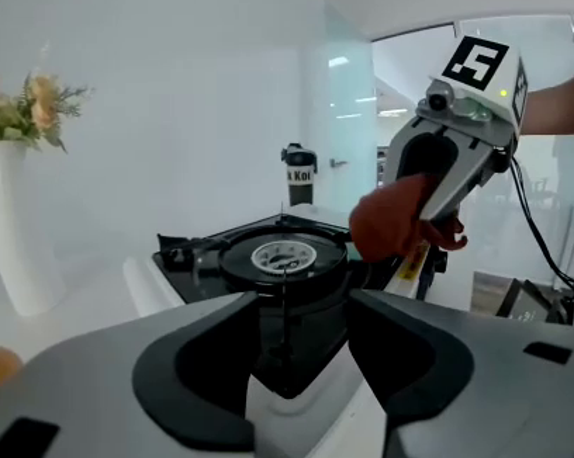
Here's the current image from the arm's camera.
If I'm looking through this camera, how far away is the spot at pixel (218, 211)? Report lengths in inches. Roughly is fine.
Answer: 42in
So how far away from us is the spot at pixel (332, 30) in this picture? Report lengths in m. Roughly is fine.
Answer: 1.18m
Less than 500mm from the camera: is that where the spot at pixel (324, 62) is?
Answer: no
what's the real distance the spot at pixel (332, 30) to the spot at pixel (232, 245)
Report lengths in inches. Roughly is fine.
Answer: 73in
